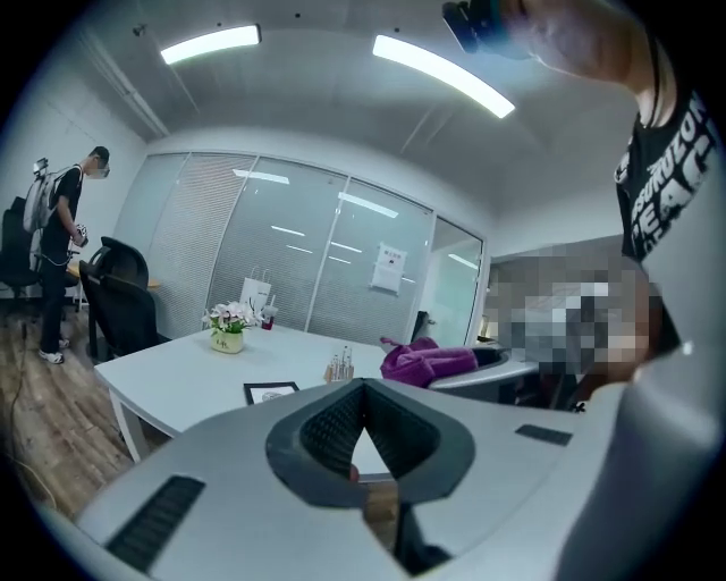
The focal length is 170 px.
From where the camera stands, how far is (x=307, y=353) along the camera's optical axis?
77.8 cm

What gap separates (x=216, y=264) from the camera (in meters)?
1.433

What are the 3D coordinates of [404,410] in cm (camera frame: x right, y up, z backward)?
(1.8, -5.3, -6.7)

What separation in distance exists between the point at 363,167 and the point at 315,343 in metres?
2.002

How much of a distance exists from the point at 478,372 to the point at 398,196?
215.2 centimetres

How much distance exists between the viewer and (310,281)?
5.330ft

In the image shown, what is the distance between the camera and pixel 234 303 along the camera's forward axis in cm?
54.9

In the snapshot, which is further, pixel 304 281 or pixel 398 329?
pixel 398 329

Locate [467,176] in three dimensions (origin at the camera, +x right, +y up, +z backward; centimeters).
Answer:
(161.2, 181.3, -211.1)

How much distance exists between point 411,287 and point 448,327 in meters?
0.794

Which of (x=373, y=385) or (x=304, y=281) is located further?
(x=304, y=281)

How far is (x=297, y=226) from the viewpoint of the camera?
1616mm

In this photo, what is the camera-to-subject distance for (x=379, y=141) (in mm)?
1838

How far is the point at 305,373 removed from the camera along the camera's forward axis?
571 mm

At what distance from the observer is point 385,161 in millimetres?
1844

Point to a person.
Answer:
[62, 244]

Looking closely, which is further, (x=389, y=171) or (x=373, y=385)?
(x=389, y=171)

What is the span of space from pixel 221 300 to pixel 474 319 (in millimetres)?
2966
